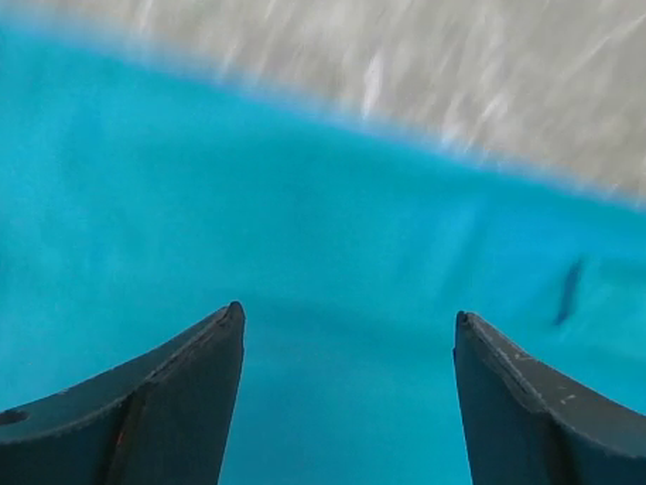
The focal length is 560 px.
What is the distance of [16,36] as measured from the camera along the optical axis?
263mm

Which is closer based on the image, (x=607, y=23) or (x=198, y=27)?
(x=198, y=27)

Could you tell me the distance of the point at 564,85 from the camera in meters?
0.411

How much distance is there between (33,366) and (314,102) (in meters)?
0.195

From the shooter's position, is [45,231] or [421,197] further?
[421,197]

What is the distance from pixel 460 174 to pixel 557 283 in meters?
0.107

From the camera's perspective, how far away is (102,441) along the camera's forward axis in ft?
0.247

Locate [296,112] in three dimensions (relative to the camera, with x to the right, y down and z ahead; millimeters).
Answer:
(-15, -73, 316)

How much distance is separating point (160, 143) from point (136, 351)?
10.2cm

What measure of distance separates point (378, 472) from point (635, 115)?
358mm

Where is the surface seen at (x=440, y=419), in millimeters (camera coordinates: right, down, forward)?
(71, 107, 329)

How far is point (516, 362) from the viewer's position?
0.102 meters

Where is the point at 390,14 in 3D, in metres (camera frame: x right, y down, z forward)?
(0.043, -0.144, 0.350)

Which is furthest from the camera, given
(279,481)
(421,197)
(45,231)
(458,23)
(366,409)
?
(458,23)

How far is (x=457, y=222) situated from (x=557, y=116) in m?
0.132

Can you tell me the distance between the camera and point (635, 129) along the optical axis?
1.449 ft

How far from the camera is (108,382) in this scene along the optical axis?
0.095 m

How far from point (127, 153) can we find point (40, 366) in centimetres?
10.5

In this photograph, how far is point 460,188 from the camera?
357 millimetres

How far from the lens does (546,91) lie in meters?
0.402

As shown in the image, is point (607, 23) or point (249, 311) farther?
point (607, 23)

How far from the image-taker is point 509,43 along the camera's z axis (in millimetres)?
391

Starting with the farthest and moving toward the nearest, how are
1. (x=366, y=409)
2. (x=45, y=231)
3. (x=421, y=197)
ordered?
(x=421, y=197) > (x=366, y=409) > (x=45, y=231)
